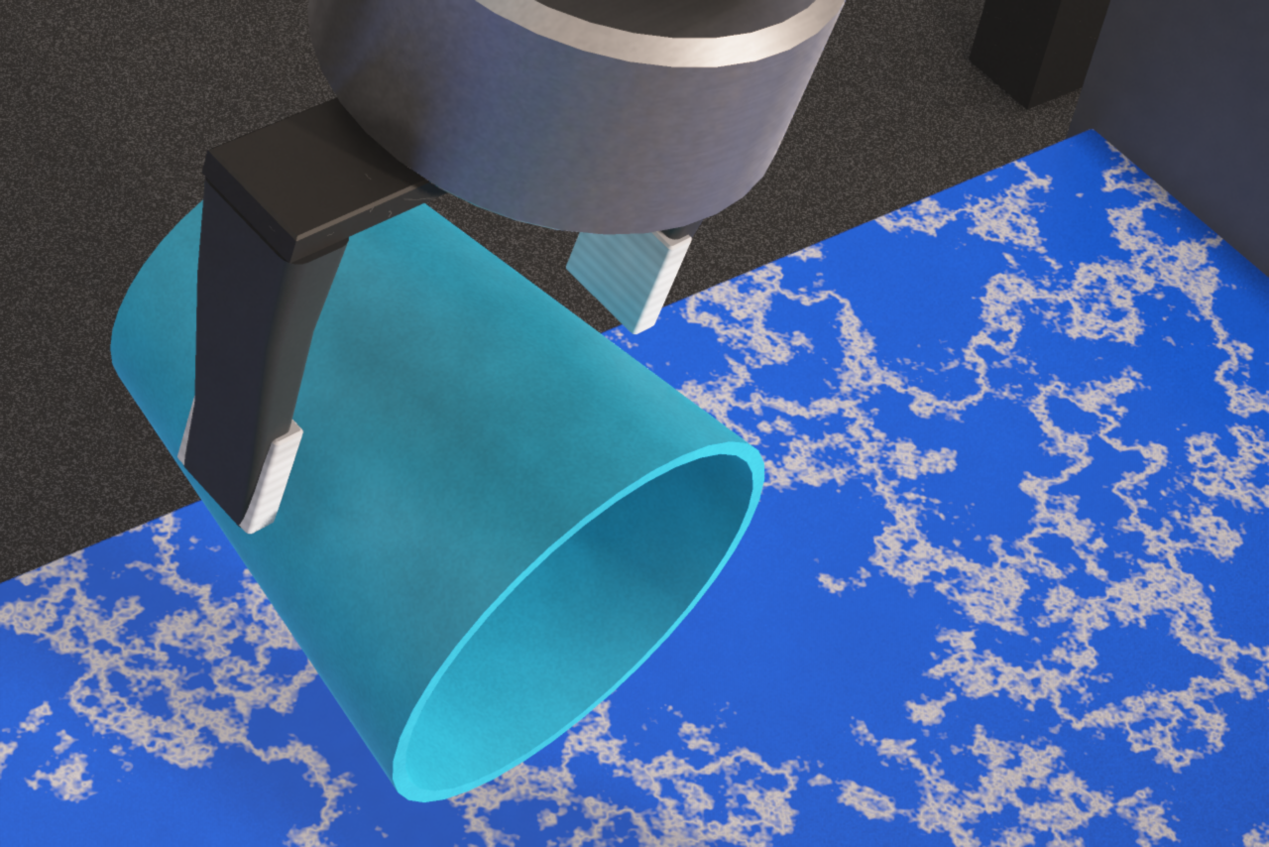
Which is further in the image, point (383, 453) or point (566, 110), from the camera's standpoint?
point (383, 453)

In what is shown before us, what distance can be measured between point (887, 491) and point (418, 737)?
1.786 ft

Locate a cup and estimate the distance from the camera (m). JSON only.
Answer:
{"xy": [461, 496], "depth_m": 0.512}

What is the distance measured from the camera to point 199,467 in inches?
20.39

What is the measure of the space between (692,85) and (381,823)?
54.1cm

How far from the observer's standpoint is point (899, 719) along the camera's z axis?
1013mm

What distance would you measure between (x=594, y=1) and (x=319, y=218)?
0.180 ft

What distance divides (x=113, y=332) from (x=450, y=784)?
0.352 feet

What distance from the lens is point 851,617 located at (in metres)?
1.043

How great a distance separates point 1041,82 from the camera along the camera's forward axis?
2274 mm

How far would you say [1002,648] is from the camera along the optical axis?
41.08 inches

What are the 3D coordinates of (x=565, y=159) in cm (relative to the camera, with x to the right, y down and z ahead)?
(-1.1, -4.1, 45.4)

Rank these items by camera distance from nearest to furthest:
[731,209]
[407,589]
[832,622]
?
1. [407,589]
2. [832,622]
3. [731,209]

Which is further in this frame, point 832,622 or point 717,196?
point 832,622

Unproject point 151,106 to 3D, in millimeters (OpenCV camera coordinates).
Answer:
(-351, -230, 2140)

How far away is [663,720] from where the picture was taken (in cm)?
99.7

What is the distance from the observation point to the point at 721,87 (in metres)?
0.449

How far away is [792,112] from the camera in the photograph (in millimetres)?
479
